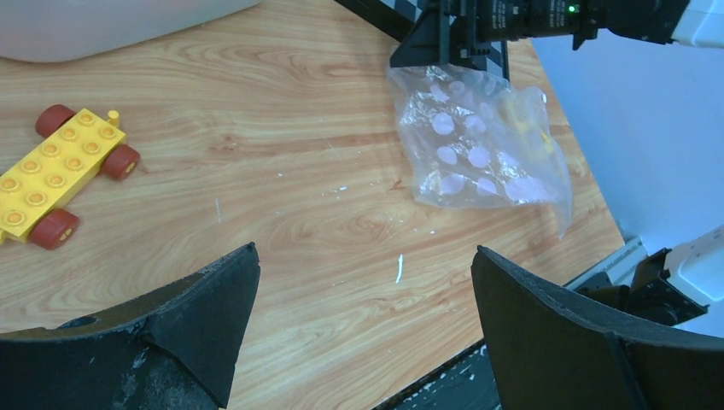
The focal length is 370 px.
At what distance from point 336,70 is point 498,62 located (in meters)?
0.297

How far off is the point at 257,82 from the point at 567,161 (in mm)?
584

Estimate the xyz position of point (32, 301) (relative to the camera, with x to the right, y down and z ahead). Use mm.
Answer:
(-220, 60, 238)

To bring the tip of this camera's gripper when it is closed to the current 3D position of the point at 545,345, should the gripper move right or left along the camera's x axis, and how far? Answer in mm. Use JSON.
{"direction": "right", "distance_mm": 44}

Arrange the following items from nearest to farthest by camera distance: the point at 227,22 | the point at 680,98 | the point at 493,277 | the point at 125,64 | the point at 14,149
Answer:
the point at 493,277, the point at 14,149, the point at 125,64, the point at 227,22, the point at 680,98

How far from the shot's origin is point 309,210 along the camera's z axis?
0.368 m

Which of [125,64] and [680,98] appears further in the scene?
[680,98]

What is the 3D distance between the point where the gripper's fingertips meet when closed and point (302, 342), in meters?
0.208

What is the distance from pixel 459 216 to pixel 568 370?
1.355 ft

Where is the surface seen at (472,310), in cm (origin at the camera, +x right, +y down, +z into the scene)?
(12.5, 12.2, 44.2)

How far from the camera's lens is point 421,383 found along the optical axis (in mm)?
374

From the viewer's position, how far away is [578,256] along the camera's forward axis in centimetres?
60.6

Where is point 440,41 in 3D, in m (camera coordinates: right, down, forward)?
(0.080, -0.184, 0.404)

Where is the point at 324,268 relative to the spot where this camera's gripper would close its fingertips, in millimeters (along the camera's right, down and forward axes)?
(-42, 41, 207)

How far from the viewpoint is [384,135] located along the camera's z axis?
45.8 centimetres

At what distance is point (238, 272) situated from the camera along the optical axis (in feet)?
0.403

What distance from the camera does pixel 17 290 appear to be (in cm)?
23.6

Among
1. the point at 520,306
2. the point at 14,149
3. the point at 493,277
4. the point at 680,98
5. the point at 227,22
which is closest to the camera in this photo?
the point at 520,306

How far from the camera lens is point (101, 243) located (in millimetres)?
268

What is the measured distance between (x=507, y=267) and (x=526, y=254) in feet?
1.512

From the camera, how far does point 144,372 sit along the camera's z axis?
0.071 metres

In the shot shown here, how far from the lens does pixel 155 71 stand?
1.083 feet

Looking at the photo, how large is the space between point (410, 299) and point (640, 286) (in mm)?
312

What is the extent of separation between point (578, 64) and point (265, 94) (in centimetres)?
70.7

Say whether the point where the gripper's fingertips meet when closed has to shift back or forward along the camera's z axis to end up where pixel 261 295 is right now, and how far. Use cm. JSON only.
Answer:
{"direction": "forward", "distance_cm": 16.8}

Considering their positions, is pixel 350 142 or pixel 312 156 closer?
pixel 312 156

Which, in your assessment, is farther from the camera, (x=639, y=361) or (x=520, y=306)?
(x=520, y=306)
